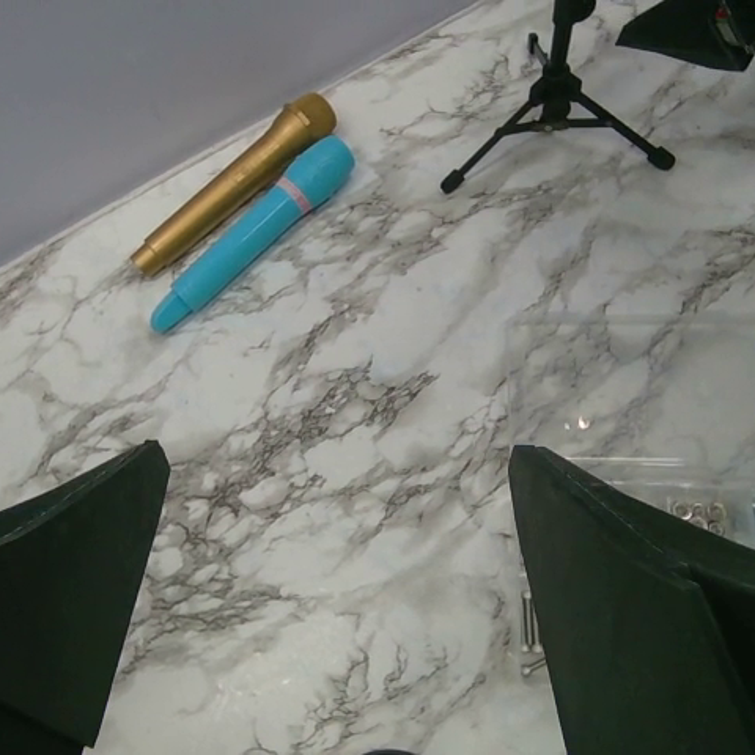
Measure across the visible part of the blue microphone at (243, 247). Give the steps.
Actual span ≈ 23.3 cm
Edge pixels: (159, 331), (346, 146)
Span in the image = √((346 - 159)² + (331 - 146)²) = 263 px
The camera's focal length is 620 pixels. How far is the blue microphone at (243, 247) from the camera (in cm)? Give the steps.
Distance from the camera = focal length × actual span / span in the image = 620 × 23.3 / 263 = 54.9 cm
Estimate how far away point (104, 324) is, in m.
0.566
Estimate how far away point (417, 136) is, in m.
0.591
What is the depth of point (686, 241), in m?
0.512
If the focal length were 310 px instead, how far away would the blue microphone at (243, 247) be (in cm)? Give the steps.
Distance from the camera = focal length × actual span / span in the image = 310 × 23.3 / 263 = 27.5 cm
